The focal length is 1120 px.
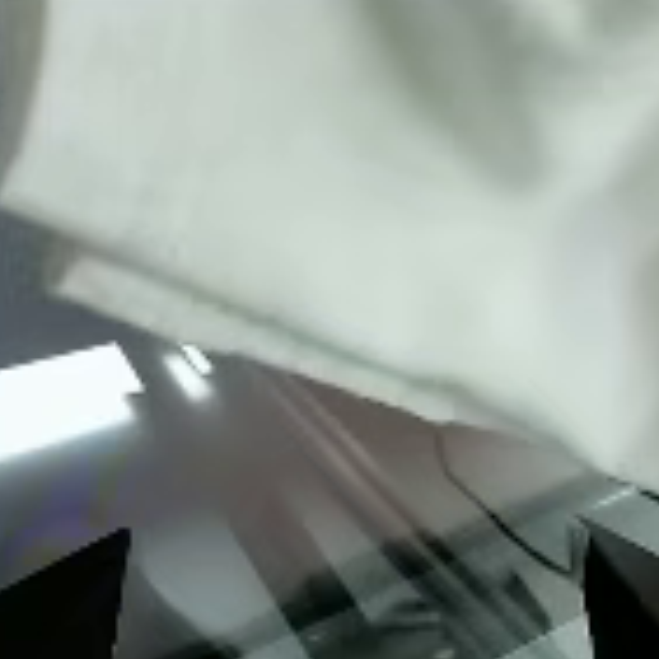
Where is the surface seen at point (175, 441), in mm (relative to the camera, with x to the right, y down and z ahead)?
(-32, 23, 231)

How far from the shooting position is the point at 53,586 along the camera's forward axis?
0.446 ft

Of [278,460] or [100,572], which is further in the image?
[278,460]

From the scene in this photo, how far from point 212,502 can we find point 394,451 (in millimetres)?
52

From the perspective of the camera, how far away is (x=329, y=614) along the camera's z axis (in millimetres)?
131

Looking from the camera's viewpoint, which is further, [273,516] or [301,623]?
[273,516]

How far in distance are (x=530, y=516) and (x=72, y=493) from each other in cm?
16.6

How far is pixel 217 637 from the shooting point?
0.926 feet

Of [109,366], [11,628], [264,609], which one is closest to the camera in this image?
[11,628]

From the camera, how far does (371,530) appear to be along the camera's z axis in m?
0.294

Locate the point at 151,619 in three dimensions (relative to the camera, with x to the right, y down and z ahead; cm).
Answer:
(-4.2, 6.8, 26.2)

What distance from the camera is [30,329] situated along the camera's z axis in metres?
0.193

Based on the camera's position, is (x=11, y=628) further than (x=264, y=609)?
No

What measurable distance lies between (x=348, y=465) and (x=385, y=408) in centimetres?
1.7

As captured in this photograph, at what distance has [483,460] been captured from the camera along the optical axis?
1.002 feet

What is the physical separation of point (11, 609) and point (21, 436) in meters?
0.080

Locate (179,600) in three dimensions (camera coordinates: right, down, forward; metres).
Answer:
(-0.036, 0.064, 0.264)

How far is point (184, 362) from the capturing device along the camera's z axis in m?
0.219

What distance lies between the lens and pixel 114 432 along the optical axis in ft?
0.719

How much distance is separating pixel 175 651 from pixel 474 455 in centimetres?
9.4

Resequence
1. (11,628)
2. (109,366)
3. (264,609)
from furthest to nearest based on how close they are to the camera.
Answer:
(264,609)
(109,366)
(11,628)

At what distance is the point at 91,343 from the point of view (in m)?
0.203
